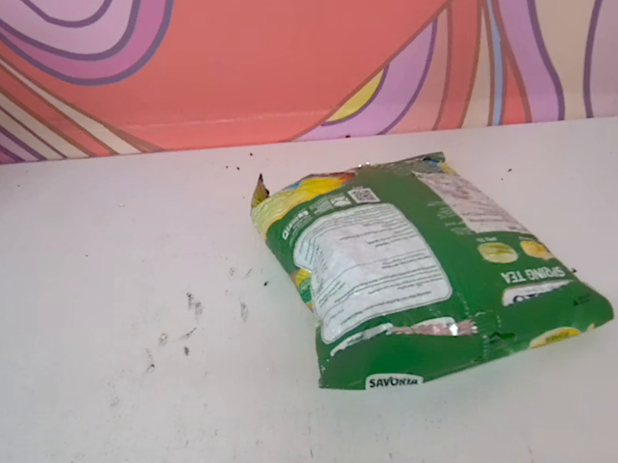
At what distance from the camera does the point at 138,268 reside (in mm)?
293

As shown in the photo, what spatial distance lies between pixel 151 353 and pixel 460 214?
156mm

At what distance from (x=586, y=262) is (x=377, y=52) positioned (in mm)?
208

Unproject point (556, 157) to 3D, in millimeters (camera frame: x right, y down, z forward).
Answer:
(159, -42, 352)

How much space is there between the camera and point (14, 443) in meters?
0.209

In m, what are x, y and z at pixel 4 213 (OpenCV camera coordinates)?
(-0.194, -0.008, 0.345)

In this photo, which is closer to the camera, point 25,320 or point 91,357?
point 91,357

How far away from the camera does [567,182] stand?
33.0cm

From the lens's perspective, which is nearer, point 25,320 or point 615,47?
point 25,320

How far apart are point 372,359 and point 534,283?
0.267ft

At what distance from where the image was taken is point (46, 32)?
0.393m

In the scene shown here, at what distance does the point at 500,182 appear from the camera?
33.5 cm

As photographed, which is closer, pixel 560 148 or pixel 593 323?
pixel 593 323

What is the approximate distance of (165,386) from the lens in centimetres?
22.7

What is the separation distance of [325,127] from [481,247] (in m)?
0.221

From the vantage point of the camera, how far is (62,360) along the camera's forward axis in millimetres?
244

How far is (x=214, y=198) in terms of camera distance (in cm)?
34.3

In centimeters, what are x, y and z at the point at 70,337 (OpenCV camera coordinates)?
(-11.6, 5.0, 25.5)

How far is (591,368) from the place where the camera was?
0.723ft

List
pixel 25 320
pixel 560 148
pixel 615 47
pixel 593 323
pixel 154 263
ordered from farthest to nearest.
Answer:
pixel 615 47, pixel 560 148, pixel 154 263, pixel 25 320, pixel 593 323

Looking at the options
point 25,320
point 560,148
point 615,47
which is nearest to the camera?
point 25,320

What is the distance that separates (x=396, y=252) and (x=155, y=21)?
26.1 cm

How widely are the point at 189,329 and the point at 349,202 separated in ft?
0.313
